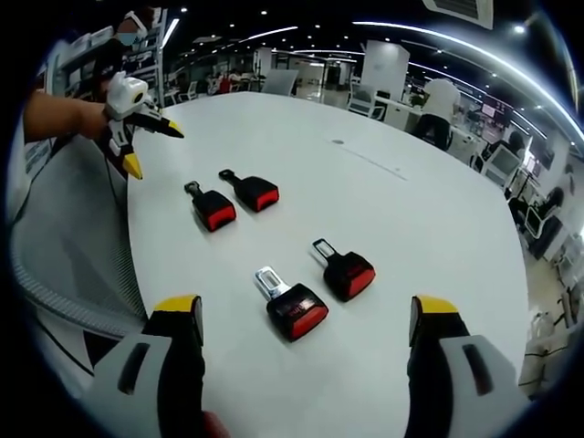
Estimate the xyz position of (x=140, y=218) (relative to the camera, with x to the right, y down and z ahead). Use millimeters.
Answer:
(-292, 0, 276)

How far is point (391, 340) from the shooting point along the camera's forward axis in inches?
6.78

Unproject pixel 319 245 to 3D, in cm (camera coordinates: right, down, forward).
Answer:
(3.2, 3.8, 27.6)

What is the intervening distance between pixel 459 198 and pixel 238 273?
26.21 inches

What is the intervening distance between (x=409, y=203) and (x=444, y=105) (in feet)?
7.599

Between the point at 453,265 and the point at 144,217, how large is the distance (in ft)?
1.897

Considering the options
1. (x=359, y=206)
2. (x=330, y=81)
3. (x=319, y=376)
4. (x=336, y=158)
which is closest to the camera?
(x=319, y=376)

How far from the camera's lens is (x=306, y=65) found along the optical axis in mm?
4298

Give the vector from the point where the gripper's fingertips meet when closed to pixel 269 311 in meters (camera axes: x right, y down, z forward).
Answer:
(-0.032, 0.032, 0.052)

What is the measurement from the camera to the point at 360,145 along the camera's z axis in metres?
0.645

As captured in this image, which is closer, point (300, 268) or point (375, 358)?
point (375, 358)

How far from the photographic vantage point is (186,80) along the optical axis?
384.8 cm

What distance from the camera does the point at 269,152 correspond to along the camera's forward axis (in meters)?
0.514

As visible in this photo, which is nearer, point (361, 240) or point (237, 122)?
point (361, 240)

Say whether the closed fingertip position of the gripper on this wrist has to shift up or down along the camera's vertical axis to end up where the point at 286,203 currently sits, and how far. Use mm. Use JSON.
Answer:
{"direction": "up", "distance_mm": 90}

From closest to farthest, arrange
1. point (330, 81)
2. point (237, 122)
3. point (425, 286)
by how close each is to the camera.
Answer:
point (425, 286), point (237, 122), point (330, 81)

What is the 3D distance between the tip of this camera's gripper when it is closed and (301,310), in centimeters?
5.2

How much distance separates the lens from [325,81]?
14.342 ft

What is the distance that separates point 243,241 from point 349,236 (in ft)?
0.535

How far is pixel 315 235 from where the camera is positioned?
29.2 cm

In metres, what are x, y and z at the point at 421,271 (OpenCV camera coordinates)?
(0.194, 0.083, 0.251)

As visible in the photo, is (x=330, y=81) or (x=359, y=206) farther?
(x=330, y=81)

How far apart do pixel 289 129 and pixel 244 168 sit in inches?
14.19

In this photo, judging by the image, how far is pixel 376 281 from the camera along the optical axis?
236 millimetres

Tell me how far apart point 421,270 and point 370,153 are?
0.459 m

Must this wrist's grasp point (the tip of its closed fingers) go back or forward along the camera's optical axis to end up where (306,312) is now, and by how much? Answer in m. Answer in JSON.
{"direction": "forward", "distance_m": 0.045}

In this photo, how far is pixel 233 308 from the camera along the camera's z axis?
19.2 cm
